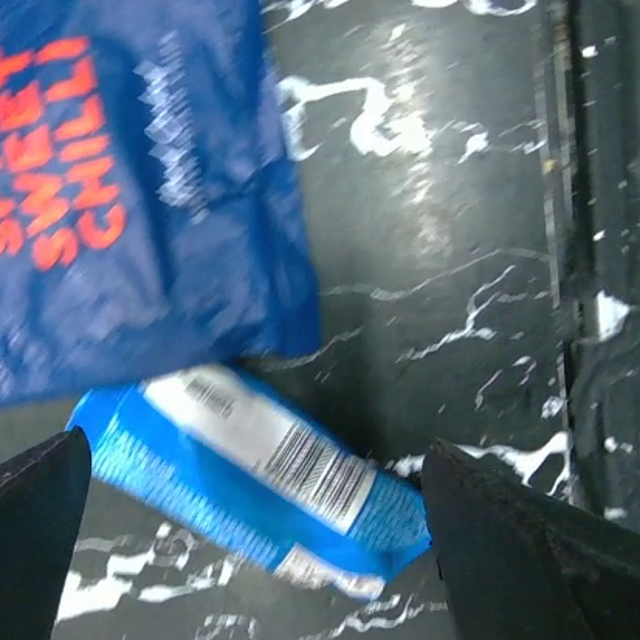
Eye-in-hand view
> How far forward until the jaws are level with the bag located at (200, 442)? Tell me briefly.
2.5 centimeters in the pointing direction.
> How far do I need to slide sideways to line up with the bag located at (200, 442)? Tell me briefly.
Roughly 1.7 centimeters left.
